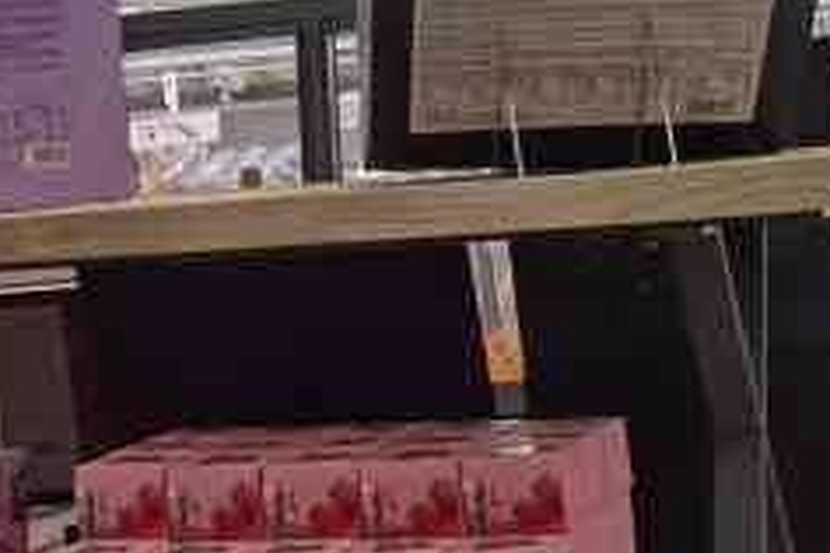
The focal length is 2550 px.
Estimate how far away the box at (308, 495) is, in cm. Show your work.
Edge pixels: (265, 495), (363, 495)
Physical size ≈ 9.8 cm
Size in the image = 363 - 265 = 98 px
Distance = focal length × physical size / size in the image = 2550 × 9.8 / 98 = 255.0 cm
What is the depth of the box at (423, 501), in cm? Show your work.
Edge pixels: (364, 495), (468, 495)
Physical size ≈ 11.4 cm
Size in the image = 468 - 364 = 104 px
Distance = focal length × physical size / size in the image = 2550 × 11.4 / 104 = 279.5 cm
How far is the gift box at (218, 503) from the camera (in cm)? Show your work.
Edge pixels: (171, 498), (265, 498)
Physical size ≈ 10.6 cm
Size in the image = 265 - 171 = 94 px
Distance = focal length × physical size / size in the image = 2550 × 10.6 / 94 = 287.6 cm
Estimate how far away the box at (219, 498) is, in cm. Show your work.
Edge pixels: (170, 498), (266, 498)
Physical size ≈ 10.8 cm
Size in the image = 266 - 170 = 96 px
Distance = focal length × physical size / size in the image = 2550 × 10.8 / 96 = 286.9 cm
